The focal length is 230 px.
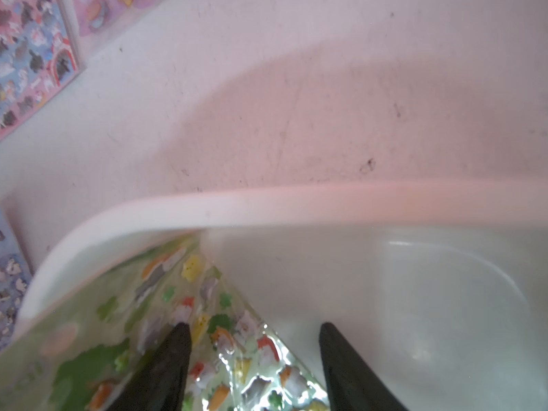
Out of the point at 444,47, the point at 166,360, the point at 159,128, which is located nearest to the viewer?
the point at 166,360

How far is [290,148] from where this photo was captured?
0.344 ft

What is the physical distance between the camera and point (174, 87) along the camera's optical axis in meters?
0.115

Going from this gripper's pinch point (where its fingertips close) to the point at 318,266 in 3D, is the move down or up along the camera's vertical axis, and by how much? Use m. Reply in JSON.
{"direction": "up", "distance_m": 0.025}

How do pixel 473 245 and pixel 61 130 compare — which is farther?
pixel 61 130

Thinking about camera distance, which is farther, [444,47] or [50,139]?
[50,139]

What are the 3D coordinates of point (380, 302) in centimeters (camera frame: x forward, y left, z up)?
(10.0, -4.3, -3.8)

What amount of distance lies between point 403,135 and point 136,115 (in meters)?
0.131

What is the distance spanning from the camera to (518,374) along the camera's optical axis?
92 millimetres

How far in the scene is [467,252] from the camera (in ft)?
0.307

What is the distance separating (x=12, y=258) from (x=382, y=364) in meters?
0.234

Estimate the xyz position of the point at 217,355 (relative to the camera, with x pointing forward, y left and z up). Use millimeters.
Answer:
(101, 26, -62)

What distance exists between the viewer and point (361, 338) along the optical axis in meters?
0.102

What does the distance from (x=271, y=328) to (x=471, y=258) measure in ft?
0.277

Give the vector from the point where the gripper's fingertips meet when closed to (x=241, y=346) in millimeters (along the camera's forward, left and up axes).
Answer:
(9, 7, -9)

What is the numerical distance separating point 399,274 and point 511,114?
6.6 centimetres

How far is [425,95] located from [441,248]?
0.181ft

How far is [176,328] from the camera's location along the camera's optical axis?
85mm

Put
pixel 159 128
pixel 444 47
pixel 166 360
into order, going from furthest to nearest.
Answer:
pixel 159 128, pixel 444 47, pixel 166 360

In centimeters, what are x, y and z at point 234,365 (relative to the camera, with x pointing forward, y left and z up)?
(10.2, 1.8, -6.7)

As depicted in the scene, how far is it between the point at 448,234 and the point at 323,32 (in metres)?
0.091

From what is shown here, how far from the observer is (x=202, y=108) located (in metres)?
0.112

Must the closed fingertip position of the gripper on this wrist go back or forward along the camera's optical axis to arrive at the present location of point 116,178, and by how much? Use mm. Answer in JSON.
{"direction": "forward", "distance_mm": 29}

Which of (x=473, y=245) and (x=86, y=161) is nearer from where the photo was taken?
(x=473, y=245)

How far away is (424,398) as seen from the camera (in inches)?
3.84

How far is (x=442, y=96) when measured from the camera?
93 mm

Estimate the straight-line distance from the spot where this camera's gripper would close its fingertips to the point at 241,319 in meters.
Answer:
0.014
